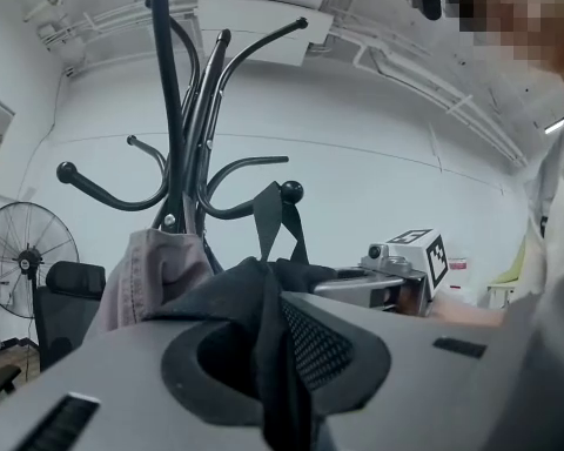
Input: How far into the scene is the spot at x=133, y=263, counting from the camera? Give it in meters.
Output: 0.098 m from the camera.
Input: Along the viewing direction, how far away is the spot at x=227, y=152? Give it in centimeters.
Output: About 115.0 cm.
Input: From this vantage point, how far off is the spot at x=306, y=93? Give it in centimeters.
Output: The camera is 131.5 cm from the spot at x=306, y=93.
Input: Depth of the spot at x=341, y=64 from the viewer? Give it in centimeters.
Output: I'd say 143.2 cm.
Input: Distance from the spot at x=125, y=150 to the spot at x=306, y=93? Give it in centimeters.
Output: approx 161.6 cm
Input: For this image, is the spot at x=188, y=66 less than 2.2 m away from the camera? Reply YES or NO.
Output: YES
